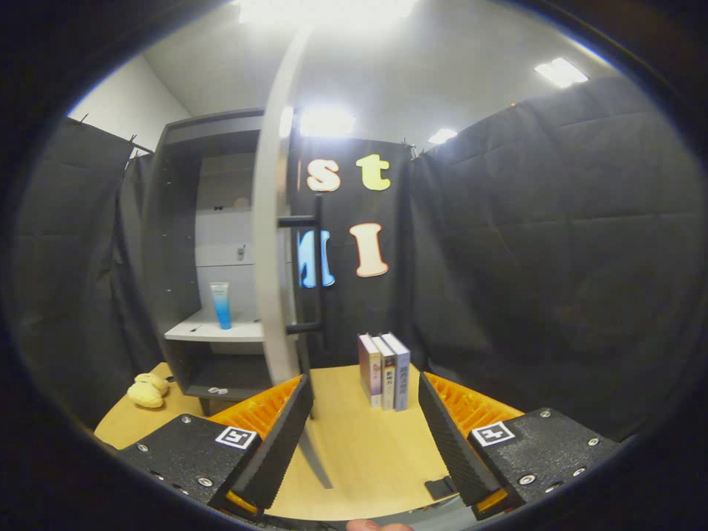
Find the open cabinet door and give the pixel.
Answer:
[274, 243]

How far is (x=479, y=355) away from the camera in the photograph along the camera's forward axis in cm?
86.5

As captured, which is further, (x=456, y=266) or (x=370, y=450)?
(x=456, y=266)

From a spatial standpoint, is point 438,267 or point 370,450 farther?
point 438,267

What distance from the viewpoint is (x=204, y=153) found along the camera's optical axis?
0.60 meters

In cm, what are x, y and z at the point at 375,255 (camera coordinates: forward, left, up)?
(119.6, -10.7, 5.7)

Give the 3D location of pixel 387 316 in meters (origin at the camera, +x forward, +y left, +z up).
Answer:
(1.241, -0.176, -0.310)

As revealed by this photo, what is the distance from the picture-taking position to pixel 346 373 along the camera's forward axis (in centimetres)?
86.5

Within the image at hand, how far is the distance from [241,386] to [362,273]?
2.652 ft

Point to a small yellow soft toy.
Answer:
(148, 391)

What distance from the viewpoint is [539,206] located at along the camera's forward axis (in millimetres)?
605

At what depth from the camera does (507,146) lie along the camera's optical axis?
0.68m

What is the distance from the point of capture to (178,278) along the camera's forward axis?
56.9 centimetres

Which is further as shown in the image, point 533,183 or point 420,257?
point 420,257

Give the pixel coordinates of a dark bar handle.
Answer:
(317, 273)

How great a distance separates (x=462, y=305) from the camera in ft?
3.25

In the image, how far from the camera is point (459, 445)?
0.06 m

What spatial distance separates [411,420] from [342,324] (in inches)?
26.65

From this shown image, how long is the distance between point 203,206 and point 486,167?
107.3cm

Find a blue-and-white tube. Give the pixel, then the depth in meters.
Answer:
(222, 305), 0.540 meters

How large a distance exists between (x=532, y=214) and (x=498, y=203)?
0.541 ft
